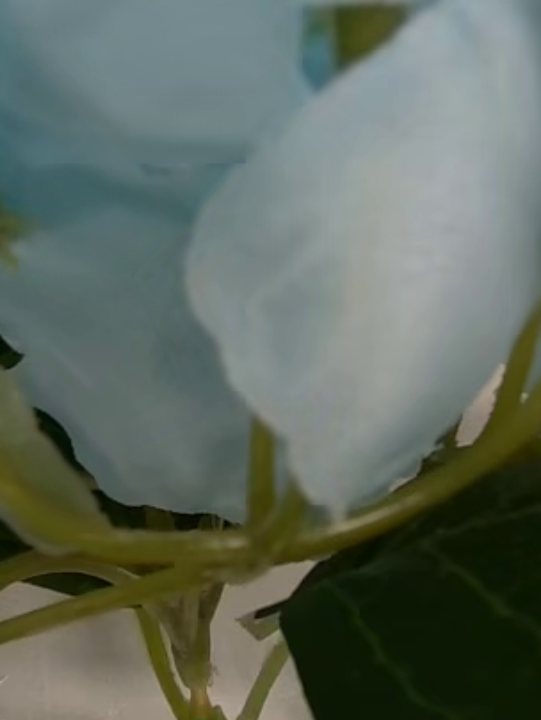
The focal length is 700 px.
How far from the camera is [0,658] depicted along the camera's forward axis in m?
0.105

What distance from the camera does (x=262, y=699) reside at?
10.6cm

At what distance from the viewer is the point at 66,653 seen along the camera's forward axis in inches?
4.16

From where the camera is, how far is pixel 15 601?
0.106 metres

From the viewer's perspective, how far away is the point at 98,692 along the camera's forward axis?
0.104 metres

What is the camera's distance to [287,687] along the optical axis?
10.7cm

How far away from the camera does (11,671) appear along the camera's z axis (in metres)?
0.104
